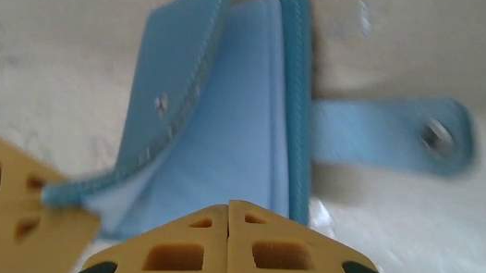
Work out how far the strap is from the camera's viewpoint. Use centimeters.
11.2 cm.

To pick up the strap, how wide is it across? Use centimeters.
2.2 cm.

